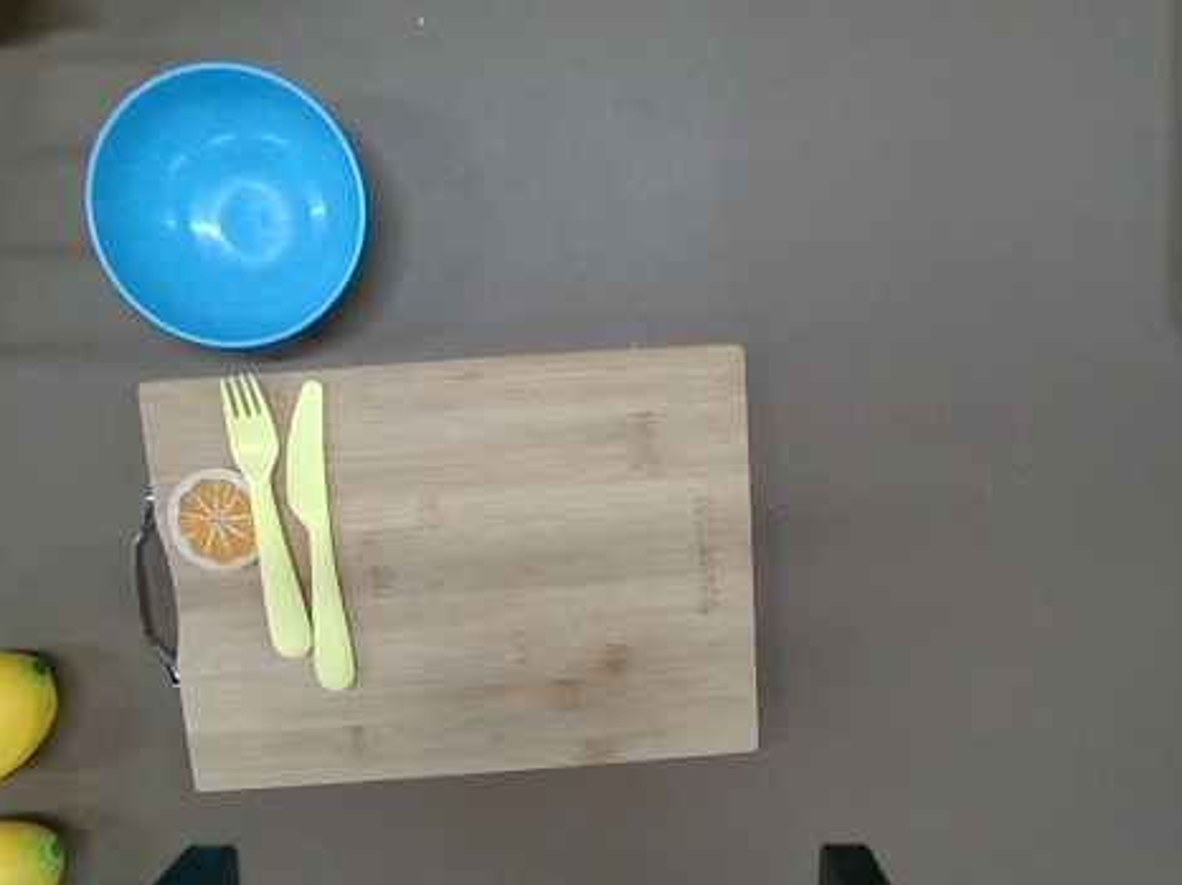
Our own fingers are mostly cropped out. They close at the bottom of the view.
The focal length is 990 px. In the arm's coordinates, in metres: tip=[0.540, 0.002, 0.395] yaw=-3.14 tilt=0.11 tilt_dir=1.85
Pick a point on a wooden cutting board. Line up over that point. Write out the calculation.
Wooden cutting board: at (544, 510)
Where the gripper would land: (553, 471)
Offset right in the picture ≈ -0.006 m
Offset up in the picture ≈ -0.022 m
Picture right, in the arm's axes = (cos(yaw), sin(yaw)) = (cos(-3.14), sin(-3.14)) = (-1.000, -0.002)
Picture up, in the arm's axes = (-sin(yaw), cos(yaw)) = (0.002, -1.000)
Move = offset right × picture right + offset up × picture up = -0.006 × (-1.000, -0.002) + (-0.022) × (0.002, -1.000) = (0.006, 0.022) m
New position = tip + move = (0.540, 0.002) + (0.006, 0.022) = (0.546, 0.024) m
Distance to move = √(0.006² + 0.022²) = 0.023 m
Already lined up (within 0.02 m)? 0.023 ≥ 0.02, so no
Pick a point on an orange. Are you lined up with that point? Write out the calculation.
Orange: at (211, 521)
Where the gripper would land: (553, 471)
Offset right in the picture ≈ -0.187 m
Offset up in the picture ≈ -0.023 m
Picture right, in the arm's axes = (cos(yaw), sin(yaw)) = (cos(-3.14), sin(-3.14)) = (-1.000, -0.002)
Picture up, in the arm's axes = (-sin(yaw), cos(yaw)) = (0.002, -1.000)
Move = offset right × picture right + offset up × picture up = -0.187 × (-1.000, -0.002) + (-0.023) × (0.002, -1.000) = (0.187, 0.023) m
New position = tip + move = (0.540, 0.002) + (0.187, 0.023) = (0.727, 0.025) m
Distance to move = √(0.187² + 0.023²) = 0.188 m
Lined up (within 0.02 m)? 0.188 ≥ 0.02, so no
